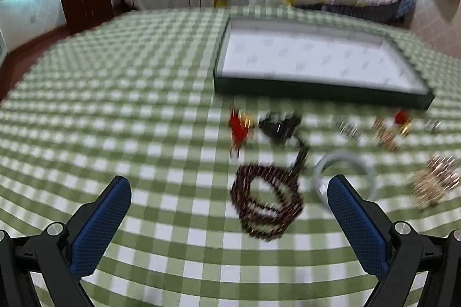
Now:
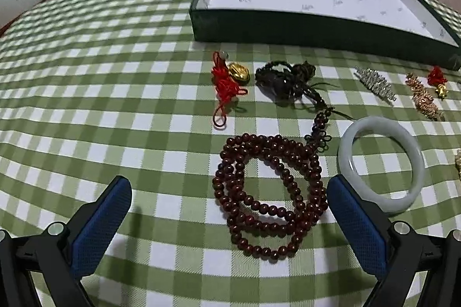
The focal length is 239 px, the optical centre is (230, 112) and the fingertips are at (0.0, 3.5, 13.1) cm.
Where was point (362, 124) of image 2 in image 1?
[330, 157]
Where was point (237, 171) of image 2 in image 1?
[246, 185]
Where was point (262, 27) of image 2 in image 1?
[266, 88]
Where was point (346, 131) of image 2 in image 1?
[318, 162]
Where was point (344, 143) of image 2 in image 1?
[316, 170]
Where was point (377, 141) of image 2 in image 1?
[342, 168]
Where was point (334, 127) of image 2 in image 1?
[310, 159]
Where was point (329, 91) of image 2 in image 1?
[310, 133]
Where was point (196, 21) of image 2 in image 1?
[216, 80]
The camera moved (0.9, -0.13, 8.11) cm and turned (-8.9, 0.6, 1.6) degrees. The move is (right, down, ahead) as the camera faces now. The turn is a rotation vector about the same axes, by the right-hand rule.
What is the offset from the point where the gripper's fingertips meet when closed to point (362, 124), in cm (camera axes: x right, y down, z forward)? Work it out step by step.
Same point in image 1: (330, 157)
Lens distortion: too large to triangulate
Depth ≈ 14.5 cm
Right of the camera ≈ 9.1 cm
Down from the camera ≈ 0.8 cm
Offset = (right, down, depth) − fingertips = (9.1, 0.8, 14.5) − (0.0, 3.5, 13.1) = (9.1, -2.7, 1.4) cm
Between the fingers? no
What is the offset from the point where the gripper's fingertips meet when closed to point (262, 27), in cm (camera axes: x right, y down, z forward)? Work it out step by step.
Same point in image 1: (266, 88)
Lens distortion: too large to triangulate
Depth ≈ 19.7 cm
Right of the camera ≈ 2.8 cm
Down from the camera ≈ -7.3 cm
Offset = (right, down, depth) − fingertips = (2.8, -7.3, 19.7) − (0.0, 3.5, 13.1) = (2.8, -10.8, 6.6) cm
Between the fingers? no
